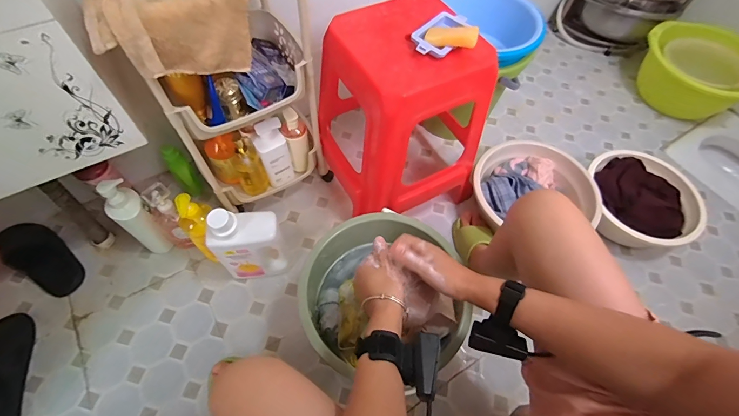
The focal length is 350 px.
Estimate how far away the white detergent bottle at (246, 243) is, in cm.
84.0
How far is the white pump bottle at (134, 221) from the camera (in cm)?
86.3
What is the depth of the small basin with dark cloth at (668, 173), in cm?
104.9
